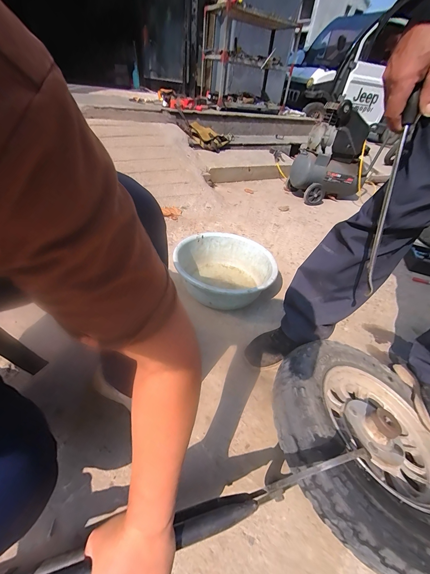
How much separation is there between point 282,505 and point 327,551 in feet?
0.292

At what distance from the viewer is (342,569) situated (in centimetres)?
41.5

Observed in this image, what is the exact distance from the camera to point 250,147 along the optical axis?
207.0 cm

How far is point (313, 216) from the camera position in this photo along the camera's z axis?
153.6 cm

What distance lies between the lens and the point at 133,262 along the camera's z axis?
189 mm

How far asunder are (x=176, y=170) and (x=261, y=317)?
117.2 cm

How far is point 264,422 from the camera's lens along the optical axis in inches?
23.08

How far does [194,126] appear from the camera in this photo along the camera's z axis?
5.933 feet

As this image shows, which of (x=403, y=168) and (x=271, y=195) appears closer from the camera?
(x=403, y=168)

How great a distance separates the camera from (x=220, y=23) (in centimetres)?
173.5

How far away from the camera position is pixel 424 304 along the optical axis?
0.952 metres

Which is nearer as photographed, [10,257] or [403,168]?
[10,257]

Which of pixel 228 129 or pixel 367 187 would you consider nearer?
pixel 367 187

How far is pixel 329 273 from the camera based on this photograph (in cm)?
60.5

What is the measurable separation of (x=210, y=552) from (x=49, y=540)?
267 millimetres

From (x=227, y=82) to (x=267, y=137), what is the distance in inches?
22.22

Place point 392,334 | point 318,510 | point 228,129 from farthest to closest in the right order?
point 228,129, point 392,334, point 318,510

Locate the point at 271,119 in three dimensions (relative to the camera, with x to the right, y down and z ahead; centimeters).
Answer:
(51.6, -154.1, 225.5)

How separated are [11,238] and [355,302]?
0.665m

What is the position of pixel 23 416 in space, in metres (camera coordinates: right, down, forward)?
(-0.254, 0.172, 0.326)

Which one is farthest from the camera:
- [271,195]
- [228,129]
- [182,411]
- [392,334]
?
[228,129]

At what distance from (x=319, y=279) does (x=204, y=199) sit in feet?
3.472

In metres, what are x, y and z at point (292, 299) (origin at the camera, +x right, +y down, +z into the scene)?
(0.214, 0.034, 0.679)
